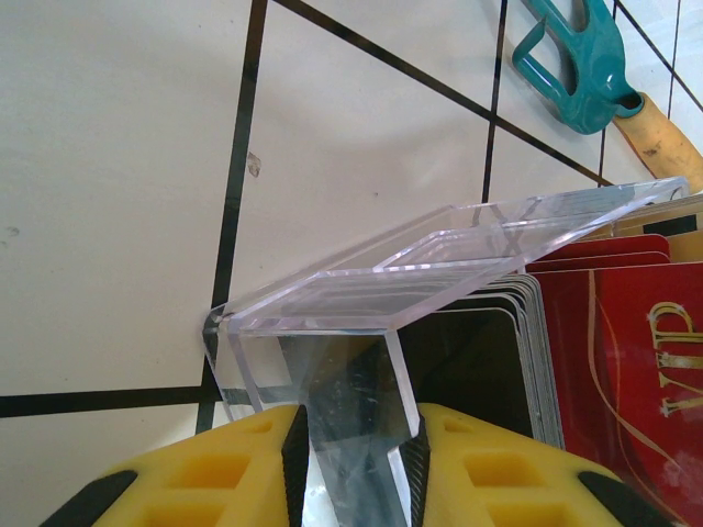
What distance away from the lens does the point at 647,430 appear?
3.66 inches

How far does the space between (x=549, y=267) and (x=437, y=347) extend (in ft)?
0.14

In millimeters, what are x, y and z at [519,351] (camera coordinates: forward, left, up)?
(79, -31, -16)

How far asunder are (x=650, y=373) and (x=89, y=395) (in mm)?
117

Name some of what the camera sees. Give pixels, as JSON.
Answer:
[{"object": "clear tray", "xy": [439, 264]}]

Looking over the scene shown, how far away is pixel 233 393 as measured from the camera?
4.07 inches

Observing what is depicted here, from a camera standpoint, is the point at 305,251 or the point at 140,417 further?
the point at 305,251

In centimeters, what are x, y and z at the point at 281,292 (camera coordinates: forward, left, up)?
(11.1, 1.7, -0.7)

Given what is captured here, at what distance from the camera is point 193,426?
0.329ft

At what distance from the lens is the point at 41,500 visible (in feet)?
0.27

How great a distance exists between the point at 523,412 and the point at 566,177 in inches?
6.27

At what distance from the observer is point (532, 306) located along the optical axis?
0.268 feet

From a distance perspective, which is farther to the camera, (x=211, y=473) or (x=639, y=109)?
(x=639, y=109)

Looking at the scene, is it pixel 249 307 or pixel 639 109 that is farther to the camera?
pixel 639 109

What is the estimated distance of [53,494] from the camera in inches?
3.29

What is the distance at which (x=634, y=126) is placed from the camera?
9.07 inches

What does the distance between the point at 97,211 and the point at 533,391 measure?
92 mm

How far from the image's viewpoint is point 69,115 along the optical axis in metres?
0.08
